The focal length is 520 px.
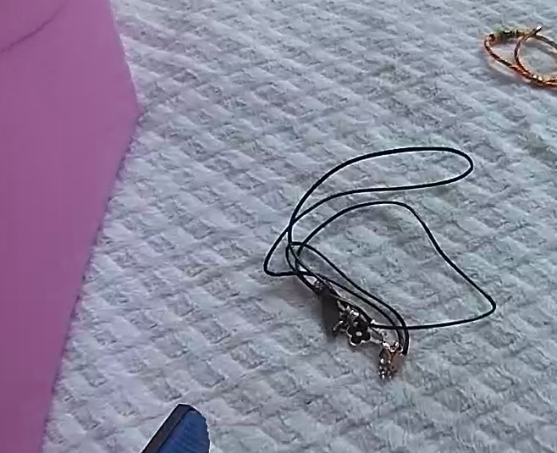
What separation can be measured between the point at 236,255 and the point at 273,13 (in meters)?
0.194

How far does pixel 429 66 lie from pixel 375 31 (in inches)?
1.94

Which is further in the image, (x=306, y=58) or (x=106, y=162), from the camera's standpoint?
(x=306, y=58)

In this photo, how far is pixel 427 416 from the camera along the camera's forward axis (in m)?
0.210

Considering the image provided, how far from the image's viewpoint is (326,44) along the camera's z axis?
333mm

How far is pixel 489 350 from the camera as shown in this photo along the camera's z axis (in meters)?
0.219

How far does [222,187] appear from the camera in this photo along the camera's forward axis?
288mm

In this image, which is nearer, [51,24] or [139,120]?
[51,24]

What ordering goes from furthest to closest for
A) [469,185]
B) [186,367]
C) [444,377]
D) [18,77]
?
[469,185], [186,367], [444,377], [18,77]

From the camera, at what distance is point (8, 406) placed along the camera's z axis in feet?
0.649

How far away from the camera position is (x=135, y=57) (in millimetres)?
356

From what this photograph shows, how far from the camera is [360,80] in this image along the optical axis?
315 mm

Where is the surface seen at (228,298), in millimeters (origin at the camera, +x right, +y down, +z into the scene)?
(-25, 35, 253)

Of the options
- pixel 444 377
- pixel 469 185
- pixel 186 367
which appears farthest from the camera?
pixel 469 185

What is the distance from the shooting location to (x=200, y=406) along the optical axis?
228 millimetres

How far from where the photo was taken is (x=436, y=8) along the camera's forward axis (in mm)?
341

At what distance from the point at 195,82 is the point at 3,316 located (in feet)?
0.638

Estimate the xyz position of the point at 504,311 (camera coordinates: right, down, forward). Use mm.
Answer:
(106, 40, 227)

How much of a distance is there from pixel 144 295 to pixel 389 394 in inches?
5.19

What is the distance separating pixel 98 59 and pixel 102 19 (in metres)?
0.021

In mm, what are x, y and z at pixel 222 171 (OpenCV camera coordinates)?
(-32, -31, 294)

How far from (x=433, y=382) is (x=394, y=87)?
0.592ft
